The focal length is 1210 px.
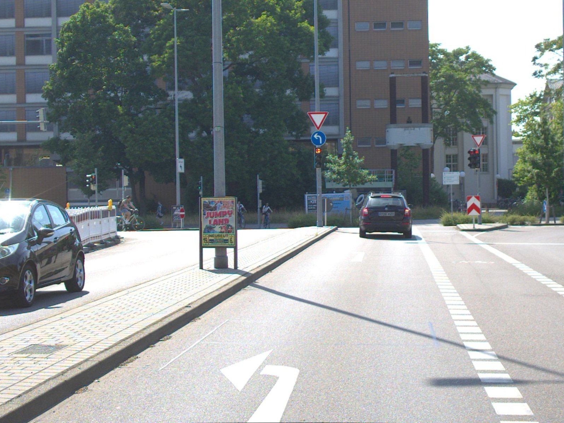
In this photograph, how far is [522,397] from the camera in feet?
29.6

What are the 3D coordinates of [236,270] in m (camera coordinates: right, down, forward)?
(-0.79, 1.01, 20.92)

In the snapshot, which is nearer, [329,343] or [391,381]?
[391,381]

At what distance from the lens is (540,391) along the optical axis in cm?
933

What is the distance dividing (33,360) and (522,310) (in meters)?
7.91

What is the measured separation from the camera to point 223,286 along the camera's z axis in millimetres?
17605

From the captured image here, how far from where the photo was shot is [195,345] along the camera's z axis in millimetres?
11923

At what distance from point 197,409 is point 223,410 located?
0.18 meters

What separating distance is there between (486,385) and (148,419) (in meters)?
2.82

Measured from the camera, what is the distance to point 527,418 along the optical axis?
8.15m

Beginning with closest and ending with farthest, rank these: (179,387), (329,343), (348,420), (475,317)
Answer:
(348,420)
(179,387)
(329,343)
(475,317)

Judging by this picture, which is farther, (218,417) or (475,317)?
(475,317)

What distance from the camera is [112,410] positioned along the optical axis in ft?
27.7

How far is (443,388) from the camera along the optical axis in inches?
368

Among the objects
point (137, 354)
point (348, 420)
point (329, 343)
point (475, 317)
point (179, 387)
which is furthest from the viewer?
point (475, 317)

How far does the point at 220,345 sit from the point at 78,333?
1383 mm

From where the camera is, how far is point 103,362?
9833mm

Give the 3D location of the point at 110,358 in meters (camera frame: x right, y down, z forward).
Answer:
(-1.43, 1.22, 10.10)

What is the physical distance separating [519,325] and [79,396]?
654 cm

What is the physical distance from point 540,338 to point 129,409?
5531mm

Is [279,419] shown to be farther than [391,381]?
No

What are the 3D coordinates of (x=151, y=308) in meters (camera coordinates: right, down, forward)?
(-1.53, 1.13, 14.12)

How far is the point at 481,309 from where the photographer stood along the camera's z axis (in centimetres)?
1582
